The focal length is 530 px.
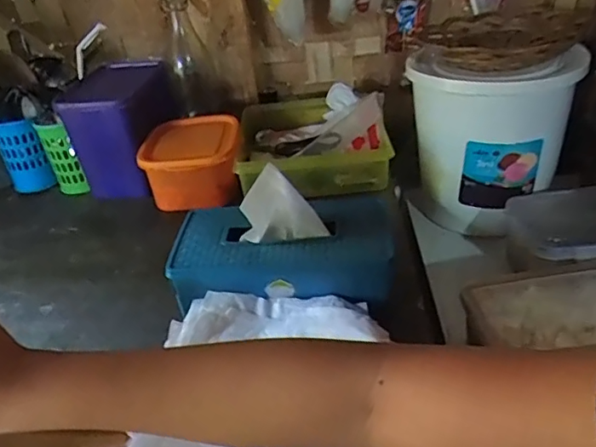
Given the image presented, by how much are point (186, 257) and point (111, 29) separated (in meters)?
0.64

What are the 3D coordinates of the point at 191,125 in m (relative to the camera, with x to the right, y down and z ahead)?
(-0.171, -0.158, 0.849)

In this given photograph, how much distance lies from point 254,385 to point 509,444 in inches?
5.61

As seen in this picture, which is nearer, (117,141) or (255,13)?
(117,141)

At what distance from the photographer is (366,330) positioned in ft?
1.68

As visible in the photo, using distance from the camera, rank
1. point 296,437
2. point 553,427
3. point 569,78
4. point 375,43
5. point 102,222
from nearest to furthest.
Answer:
1. point 553,427
2. point 296,437
3. point 569,78
4. point 102,222
5. point 375,43

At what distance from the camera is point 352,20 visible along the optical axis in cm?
92.2

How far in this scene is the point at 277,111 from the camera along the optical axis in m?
0.98

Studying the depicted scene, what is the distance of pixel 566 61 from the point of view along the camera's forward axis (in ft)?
2.26

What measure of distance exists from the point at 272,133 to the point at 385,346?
0.68 m

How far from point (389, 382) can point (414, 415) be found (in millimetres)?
22

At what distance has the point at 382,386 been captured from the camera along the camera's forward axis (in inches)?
12.02

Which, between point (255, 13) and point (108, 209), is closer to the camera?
point (108, 209)

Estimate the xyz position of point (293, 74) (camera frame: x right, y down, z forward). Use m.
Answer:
(-0.009, -0.296, 1.050)

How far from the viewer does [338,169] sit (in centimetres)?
78.8

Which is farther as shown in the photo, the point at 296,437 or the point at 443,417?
the point at 296,437

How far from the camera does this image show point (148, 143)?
81.5 centimetres

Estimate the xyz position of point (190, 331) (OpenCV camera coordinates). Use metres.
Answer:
(-0.106, 0.106, 0.521)

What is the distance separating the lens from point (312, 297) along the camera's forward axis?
0.56 m

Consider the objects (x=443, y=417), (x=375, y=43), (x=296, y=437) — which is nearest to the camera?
(x=443, y=417)

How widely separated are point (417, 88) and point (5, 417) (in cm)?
64.1

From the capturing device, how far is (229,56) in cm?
93.7

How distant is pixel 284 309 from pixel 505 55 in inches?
16.89
